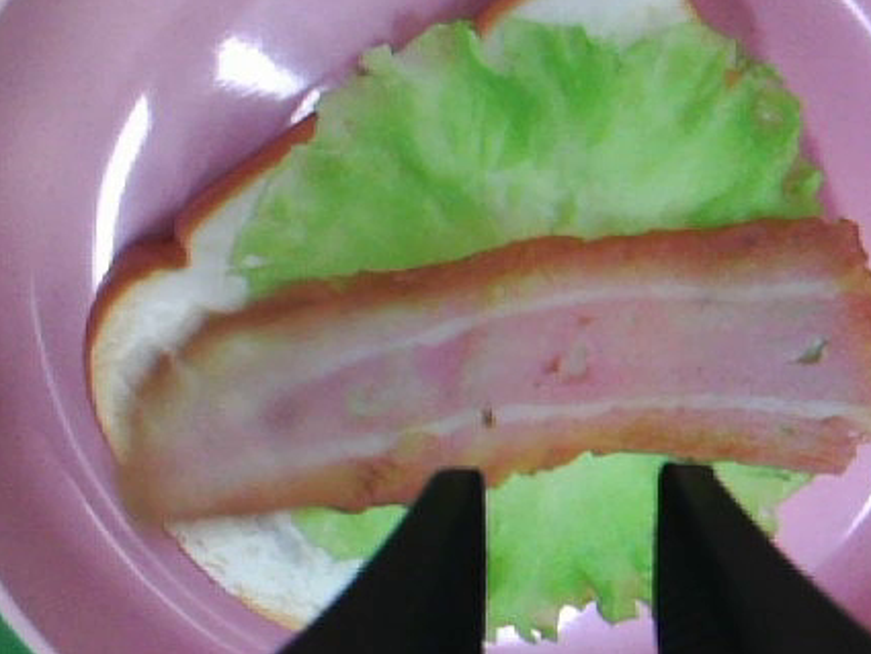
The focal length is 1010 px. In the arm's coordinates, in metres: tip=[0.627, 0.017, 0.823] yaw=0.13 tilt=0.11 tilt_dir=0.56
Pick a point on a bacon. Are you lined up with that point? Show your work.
Bacon: pixel (531, 368)
Spot straight below the gripper: (526, 352)
Error right in the image ≈ 0.002 m
Error up in the image ≈ -0.003 m
Image right, in the arm's axes = (cos(yaw), sin(yaw)) = (cos(0.13), sin(0.13)) = (0.992, 0.130)
Image up, in the arm's axes = (-sin(yaw), cos(yaw)) = (-0.130, 0.992)
Move = error right · image right + error up · image up = 0.002 · (0.992, 0.130) + (-0.003) · (-0.130, 0.992) = (0.002, -0.003) m
New position = tip + move = (0.627, 0.017) + (0.002, -0.003) = (0.629, 0.014) m
Length of the move = √(0.002² + (-0.003)²) = 0.004 m
Lined up (within 0.02 m)? 0.004 < 0.02, so yes
